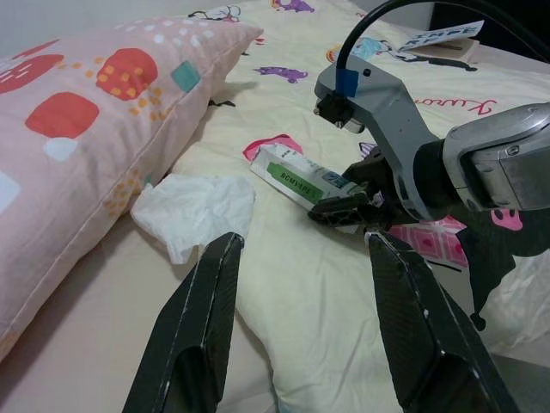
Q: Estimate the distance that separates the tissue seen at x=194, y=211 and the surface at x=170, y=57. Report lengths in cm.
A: about 19.2 cm
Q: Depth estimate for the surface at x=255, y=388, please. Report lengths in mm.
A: about 268 mm
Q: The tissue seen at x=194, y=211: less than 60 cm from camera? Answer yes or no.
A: yes
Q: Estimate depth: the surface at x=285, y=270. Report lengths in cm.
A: about 29.5 cm
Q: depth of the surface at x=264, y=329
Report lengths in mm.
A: about 268 mm
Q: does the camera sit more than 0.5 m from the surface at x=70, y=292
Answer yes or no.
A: no
